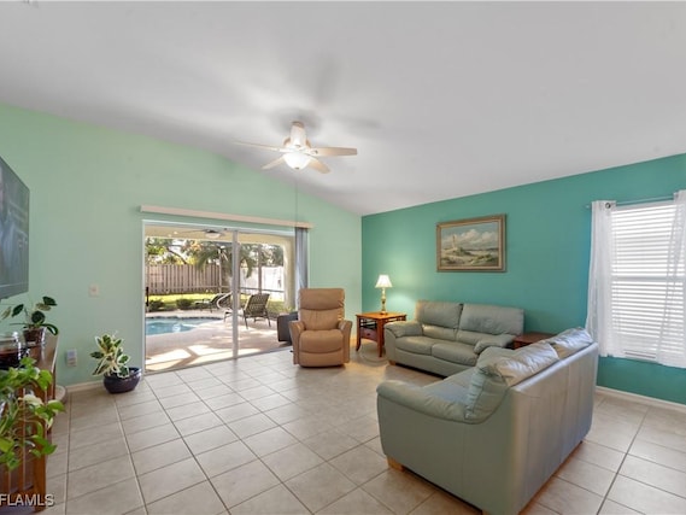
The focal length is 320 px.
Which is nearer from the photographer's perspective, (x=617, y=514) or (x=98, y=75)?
(x=617, y=514)

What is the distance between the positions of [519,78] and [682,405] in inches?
133

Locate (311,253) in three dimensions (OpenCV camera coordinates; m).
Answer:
(-0.54, -0.06, 5.76)

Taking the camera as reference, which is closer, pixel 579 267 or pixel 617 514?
pixel 617 514

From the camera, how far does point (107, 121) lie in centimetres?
379

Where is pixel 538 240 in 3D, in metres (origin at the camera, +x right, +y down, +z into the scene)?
(2.45, -0.21, 3.89)

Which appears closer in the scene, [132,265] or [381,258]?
[132,265]

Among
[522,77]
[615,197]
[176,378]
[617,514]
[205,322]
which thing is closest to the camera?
[617,514]

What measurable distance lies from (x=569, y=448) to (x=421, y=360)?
200 cm

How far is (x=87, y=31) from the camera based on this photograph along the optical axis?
7.73 feet

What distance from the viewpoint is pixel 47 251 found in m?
3.64

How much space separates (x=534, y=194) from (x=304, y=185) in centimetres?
342

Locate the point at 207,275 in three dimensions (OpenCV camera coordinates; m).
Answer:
(-2.04, 0.28, 4.98)

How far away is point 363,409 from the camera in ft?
10.2

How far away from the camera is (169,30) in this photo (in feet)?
7.40

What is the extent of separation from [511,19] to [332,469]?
9.94 ft

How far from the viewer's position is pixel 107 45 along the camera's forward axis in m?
2.47

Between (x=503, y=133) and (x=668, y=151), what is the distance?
156cm

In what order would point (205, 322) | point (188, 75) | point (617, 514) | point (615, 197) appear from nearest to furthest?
point (617, 514) < point (188, 75) < point (615, 197) < point (205, 322)

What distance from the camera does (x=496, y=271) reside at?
4.32 metres

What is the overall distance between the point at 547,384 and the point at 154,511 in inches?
92.3

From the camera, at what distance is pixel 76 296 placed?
3.81 meters

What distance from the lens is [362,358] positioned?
4865 mm
